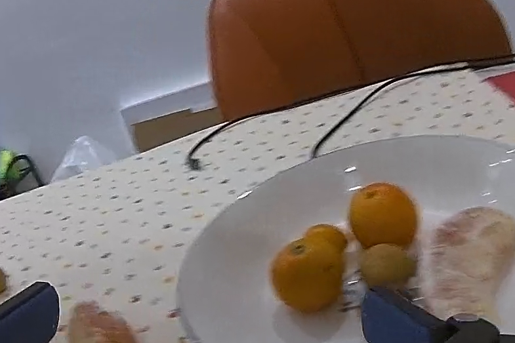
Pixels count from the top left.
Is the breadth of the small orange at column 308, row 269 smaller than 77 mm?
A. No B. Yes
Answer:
B. Yes
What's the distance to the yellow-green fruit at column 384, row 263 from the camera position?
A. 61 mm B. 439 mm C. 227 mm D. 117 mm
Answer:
C. 227 mm
